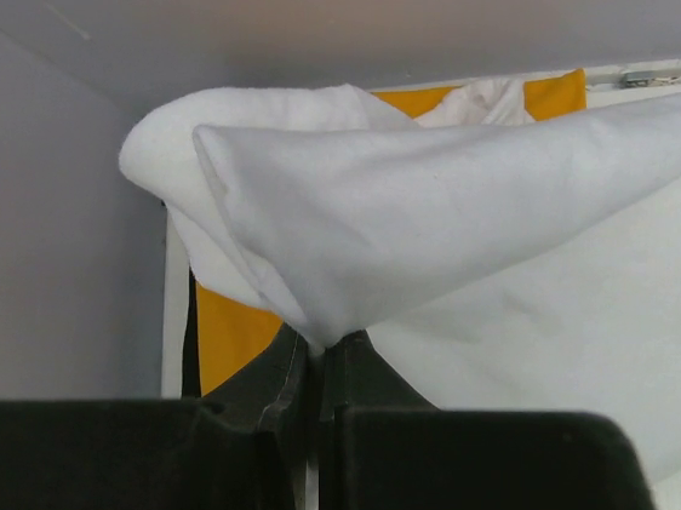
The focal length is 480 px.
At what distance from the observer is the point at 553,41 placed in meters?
0.273

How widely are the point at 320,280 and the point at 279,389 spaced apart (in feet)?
0.139

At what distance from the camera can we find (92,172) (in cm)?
32.4

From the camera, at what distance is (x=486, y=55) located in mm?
290

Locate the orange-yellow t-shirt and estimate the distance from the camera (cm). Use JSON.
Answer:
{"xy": [234, 336], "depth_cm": 27.9}

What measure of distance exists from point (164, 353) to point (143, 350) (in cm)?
1.7

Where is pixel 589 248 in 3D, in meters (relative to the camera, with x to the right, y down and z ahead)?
(0.122, -0.003, 0.229)

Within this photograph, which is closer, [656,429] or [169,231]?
[656,429]

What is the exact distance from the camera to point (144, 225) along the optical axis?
1.226ft

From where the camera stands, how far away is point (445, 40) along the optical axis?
276 millimetres

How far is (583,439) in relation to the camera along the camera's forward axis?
33mm

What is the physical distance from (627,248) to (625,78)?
0.124 meters

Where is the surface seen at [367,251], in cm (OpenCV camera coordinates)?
(0.7, -0.1, 12.6)

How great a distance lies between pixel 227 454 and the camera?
0.038 m

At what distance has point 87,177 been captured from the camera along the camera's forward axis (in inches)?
12.57

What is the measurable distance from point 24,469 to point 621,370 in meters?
0.252

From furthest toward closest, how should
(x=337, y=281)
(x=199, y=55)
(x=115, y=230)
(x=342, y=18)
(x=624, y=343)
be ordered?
(x=115, y=230)
(x=199, y=55)
(x=342, y=18)
(x=624, y=343)
(x=337, y=281)

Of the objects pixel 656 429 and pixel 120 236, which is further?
pixel 120 236
